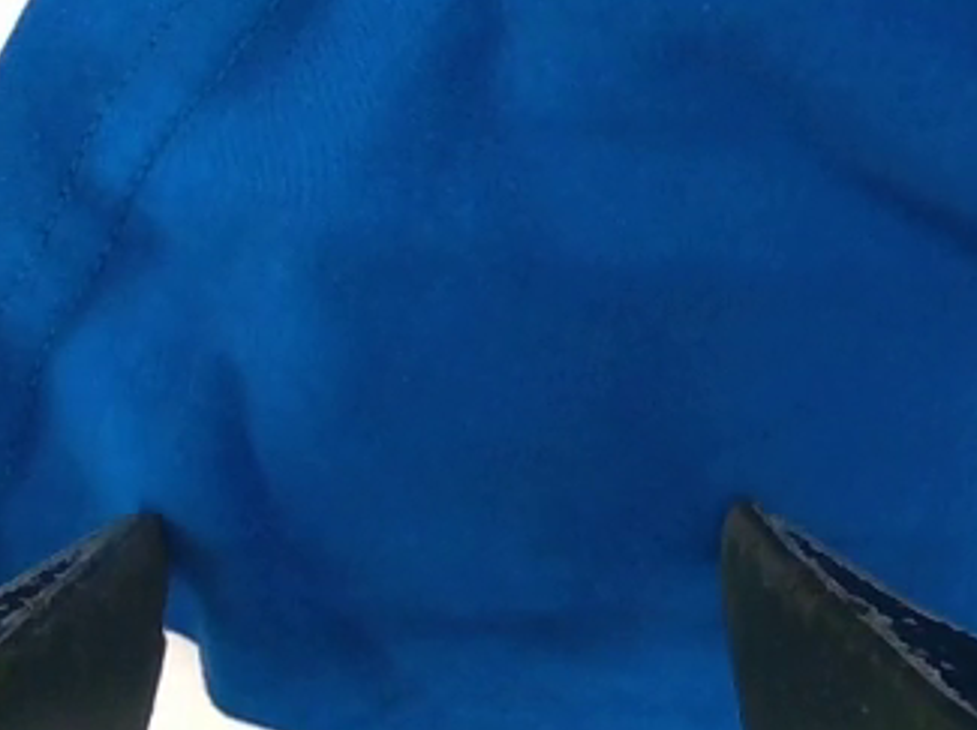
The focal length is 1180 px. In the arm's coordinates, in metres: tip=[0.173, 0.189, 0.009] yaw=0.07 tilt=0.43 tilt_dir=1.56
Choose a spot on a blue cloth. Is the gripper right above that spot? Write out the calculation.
Blue cloth: pixel (590, 97)
Going straight down, the gripper lands at: (445, 536)
Gap right in the image: about 0.016 m
Gap up in the image: about 0.056 m
Image right, in the arm's axes = (cos(yaw), sin(yaw)) = (cos(0.07), sin(0.07)) = (0.998, 0.070)
Image up, in the arm's axes = (-sin(yaw), cos(yaw)) = (-0.070, 0.998)
Move = gap right * image right + gap up * image up = 0.016 * (0.998, 0.070) + 0.056 * (-0.070, 0.998) = (0.012, 0.057) m
Goal = tip + move = (0.173, 0.189) + (0.012, 0.057) = (0.185, 0.246) m
Length of the move = sqrt(0.012^2 + 0.057^2) = 0.058 m
Lined up (within 0.02 m)? 0.058 >= 0.02, so no
